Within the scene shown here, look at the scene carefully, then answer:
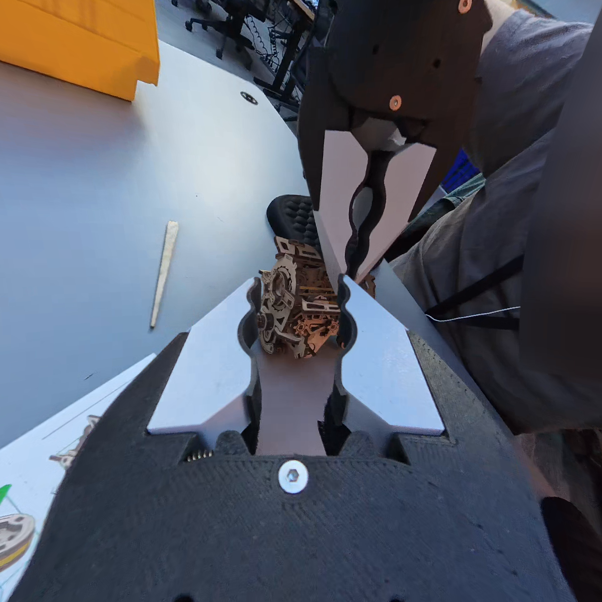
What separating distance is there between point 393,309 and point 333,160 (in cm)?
25.1

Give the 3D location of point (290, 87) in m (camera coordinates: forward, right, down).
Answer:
(2.762, -0.115, -2.330)

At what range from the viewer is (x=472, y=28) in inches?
4.46

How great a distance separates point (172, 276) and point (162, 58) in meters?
0.40

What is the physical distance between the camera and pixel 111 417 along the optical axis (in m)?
0.07

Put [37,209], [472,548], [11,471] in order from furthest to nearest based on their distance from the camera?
[37,209], [11,471], [472,548]

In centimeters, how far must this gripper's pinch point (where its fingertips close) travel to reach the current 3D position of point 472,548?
12.7

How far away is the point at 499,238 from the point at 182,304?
1.212ft

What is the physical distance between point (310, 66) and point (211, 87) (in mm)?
405

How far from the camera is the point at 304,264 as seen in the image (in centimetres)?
18.2

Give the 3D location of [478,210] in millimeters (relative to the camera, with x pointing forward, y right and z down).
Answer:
(338, 238, -121)

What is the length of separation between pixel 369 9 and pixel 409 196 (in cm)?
8.2

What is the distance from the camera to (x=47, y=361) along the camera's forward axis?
0.13 m

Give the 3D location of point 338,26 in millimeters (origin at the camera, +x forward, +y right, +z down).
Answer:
(109, 16, -118)

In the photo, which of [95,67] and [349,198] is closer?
[349,198]

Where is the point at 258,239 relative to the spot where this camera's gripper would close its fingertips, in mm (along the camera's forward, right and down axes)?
(122, -46, -53)

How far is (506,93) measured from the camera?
28.7 centimetres

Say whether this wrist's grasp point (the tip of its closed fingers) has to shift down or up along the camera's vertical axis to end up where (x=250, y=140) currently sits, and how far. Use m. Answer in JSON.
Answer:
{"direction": "up", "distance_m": 0.231}

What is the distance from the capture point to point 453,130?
0.14 m

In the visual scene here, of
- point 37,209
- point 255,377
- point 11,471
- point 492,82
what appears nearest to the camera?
point 255,377

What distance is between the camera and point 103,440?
60 mm

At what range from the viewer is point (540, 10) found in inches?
131.93

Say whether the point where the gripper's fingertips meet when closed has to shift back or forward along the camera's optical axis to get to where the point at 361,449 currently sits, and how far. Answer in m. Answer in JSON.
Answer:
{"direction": "back", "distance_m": 0.095}

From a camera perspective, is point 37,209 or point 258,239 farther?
point 258,239

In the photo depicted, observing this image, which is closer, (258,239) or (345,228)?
(345,228)

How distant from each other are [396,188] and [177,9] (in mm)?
4190

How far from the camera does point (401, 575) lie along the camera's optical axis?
0.127 ft
